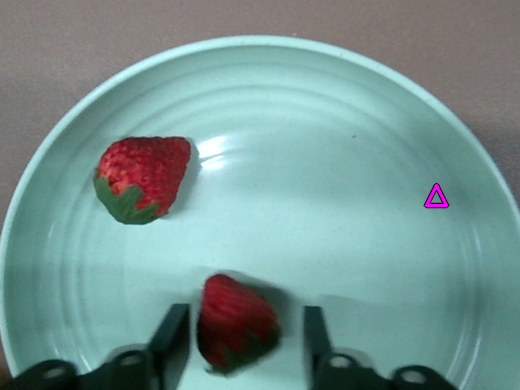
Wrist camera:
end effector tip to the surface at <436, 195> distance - 9.4 cm
